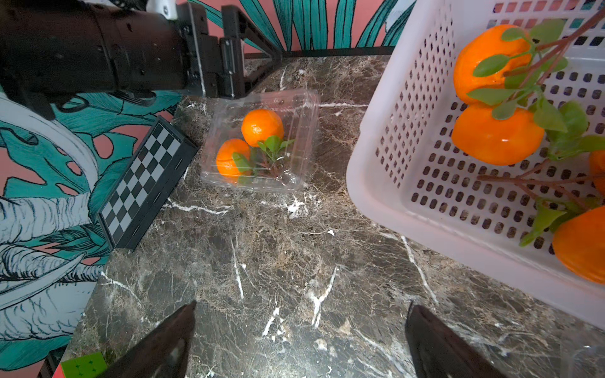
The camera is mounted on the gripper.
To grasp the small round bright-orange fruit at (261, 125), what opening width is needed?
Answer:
about 2.3 inches
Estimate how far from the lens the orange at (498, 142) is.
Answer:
about 6.9 inches
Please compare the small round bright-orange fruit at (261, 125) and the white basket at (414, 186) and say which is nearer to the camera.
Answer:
the white basket
